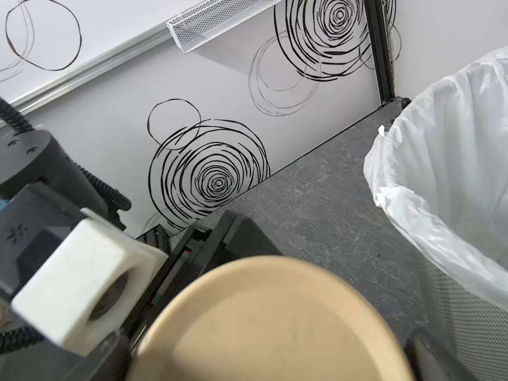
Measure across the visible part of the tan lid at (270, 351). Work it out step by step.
True span ≈ 7.2 cm
Endpoints: (138, 351), (401, 351)
Span in the image = 401 - 138 = 263 px
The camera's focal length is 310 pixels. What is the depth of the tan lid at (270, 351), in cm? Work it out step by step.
Distance = focal length · true span / span in the image = 310 · 7.2 / 263 = 8.5 cm
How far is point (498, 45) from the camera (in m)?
0.583
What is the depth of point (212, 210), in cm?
85.6
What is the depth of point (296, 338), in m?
0.087
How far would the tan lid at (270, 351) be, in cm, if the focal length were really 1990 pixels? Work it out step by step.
Distance = focal length · true span / span in the image = 1990 · 7.2 / 263 = 54.5 cm
